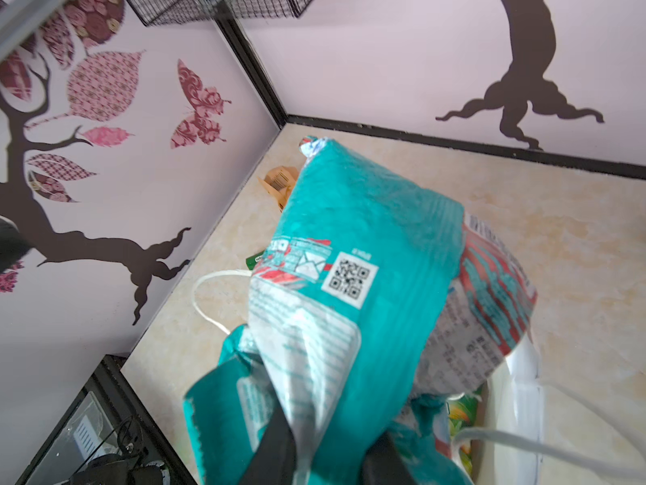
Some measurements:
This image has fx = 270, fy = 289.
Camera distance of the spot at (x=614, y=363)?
around 334 mm

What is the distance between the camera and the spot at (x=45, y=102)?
around 441 mm

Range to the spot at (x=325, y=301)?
around 73 mm

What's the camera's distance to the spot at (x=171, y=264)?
around 710 mm

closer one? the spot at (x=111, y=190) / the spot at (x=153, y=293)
the spot at (x=111, y=190)

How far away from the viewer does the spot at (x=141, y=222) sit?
around 619 mm

